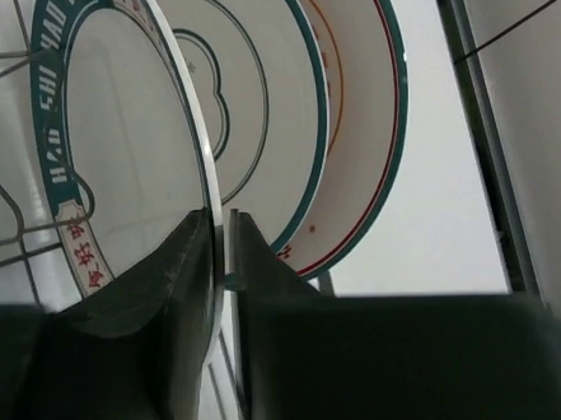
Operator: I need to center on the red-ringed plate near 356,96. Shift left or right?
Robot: Right, no doubt.
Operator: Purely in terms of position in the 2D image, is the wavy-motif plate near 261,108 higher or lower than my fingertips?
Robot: In the 2D image, the wavy-motif plate near 261,108 appears higher than the fingertips.
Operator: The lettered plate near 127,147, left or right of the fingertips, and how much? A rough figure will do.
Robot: It's 3 cm to the left.
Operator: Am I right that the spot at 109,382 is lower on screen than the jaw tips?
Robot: Yes.
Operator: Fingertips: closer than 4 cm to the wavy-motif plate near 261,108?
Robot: No
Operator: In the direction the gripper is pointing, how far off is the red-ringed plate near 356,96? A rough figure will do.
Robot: 7 cm ahead.
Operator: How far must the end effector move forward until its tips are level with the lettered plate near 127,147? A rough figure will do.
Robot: About 4 cm, forward only.
